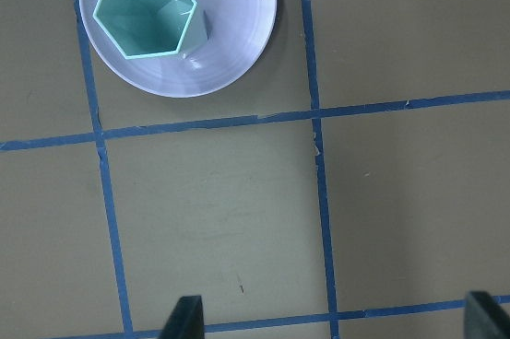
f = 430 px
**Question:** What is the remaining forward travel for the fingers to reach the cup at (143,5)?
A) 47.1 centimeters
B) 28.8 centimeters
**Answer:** B

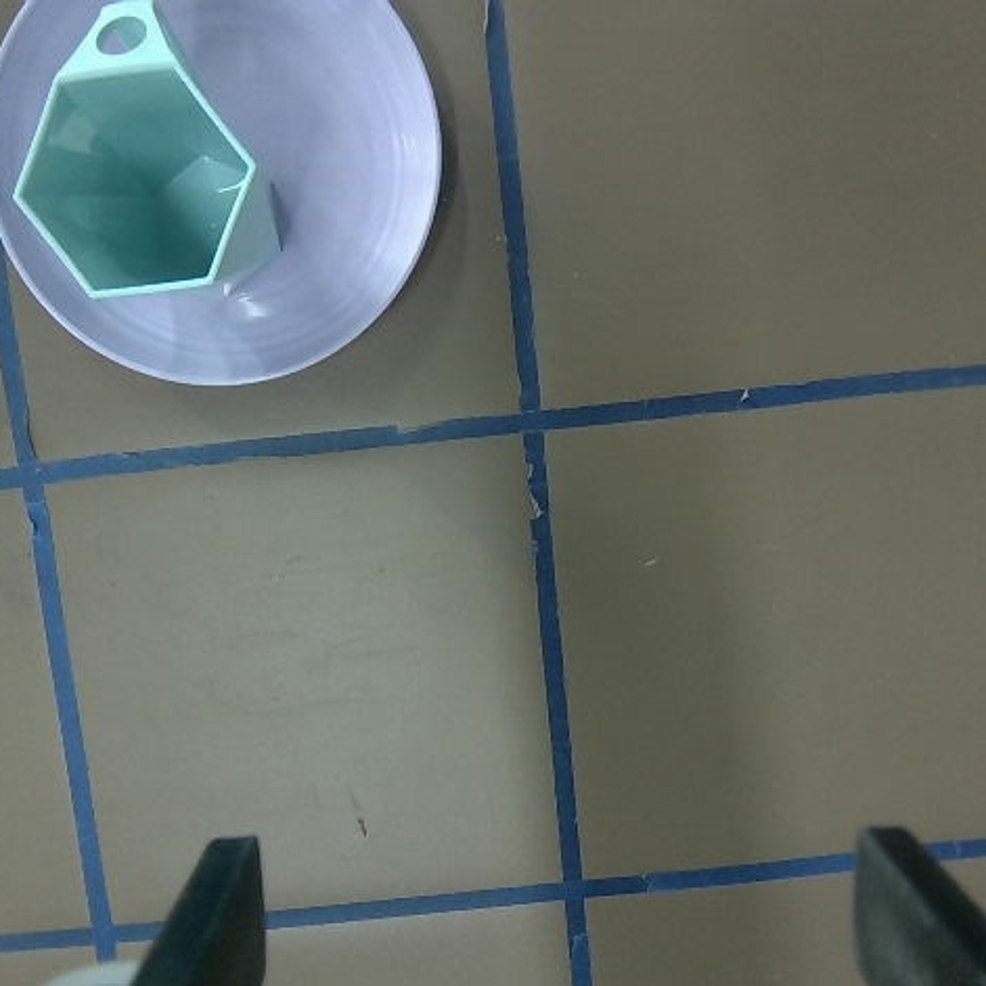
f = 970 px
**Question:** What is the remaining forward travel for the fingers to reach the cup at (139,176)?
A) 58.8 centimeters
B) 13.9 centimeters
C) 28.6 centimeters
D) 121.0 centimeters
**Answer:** C

